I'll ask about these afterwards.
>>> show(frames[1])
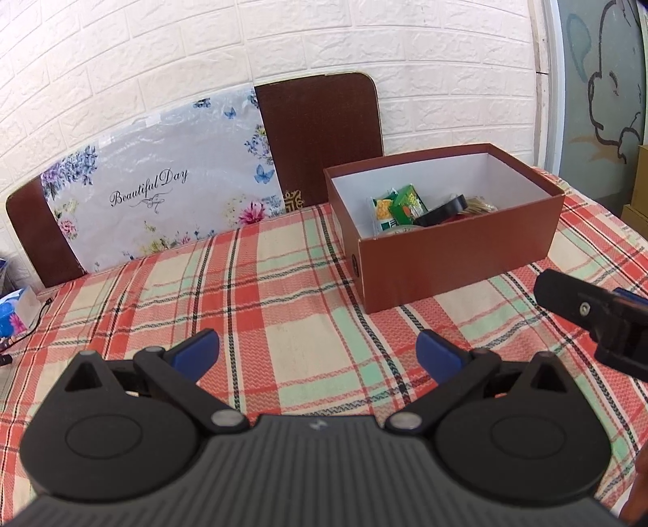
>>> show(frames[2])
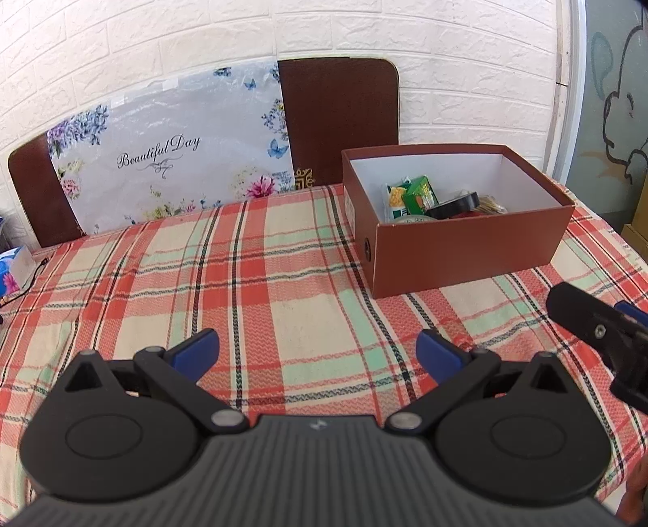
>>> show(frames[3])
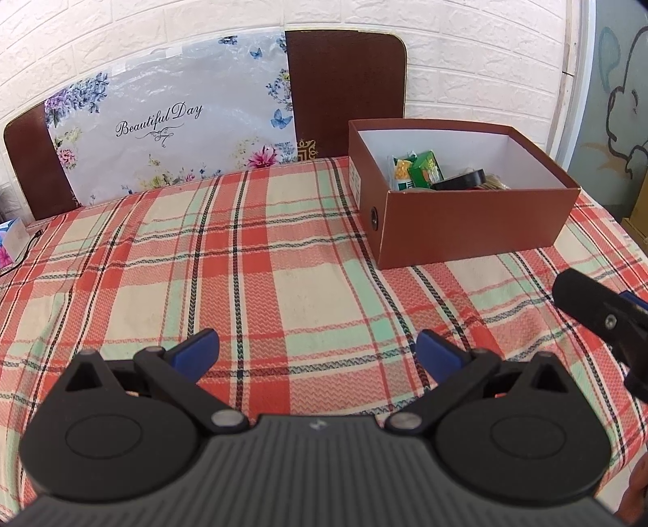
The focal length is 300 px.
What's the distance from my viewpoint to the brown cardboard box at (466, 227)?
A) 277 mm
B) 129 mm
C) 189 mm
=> A
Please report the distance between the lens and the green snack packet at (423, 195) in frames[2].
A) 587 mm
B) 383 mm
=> B
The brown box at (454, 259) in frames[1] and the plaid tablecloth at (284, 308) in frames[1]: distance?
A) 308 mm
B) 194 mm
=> B
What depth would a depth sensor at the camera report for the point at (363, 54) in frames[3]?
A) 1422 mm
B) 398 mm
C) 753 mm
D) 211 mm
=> B
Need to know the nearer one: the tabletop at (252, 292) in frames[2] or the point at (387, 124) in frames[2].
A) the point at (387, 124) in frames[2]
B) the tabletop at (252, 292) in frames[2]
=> B
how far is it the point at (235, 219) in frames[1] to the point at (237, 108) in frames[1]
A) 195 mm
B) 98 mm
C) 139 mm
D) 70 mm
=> A
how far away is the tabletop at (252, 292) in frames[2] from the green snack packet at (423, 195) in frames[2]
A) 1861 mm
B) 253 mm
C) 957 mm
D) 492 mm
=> B
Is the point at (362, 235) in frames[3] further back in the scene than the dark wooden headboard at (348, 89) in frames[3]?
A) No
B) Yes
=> A
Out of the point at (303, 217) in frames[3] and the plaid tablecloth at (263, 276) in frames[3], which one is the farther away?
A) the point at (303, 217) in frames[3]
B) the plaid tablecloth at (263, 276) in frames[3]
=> A
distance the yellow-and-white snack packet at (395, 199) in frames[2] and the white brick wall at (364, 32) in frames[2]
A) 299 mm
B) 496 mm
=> A
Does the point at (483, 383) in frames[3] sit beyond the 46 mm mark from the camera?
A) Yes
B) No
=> A
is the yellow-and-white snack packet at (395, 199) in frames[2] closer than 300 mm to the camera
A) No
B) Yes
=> A
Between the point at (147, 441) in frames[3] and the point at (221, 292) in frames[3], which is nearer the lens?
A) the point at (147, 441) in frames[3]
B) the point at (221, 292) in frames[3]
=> A
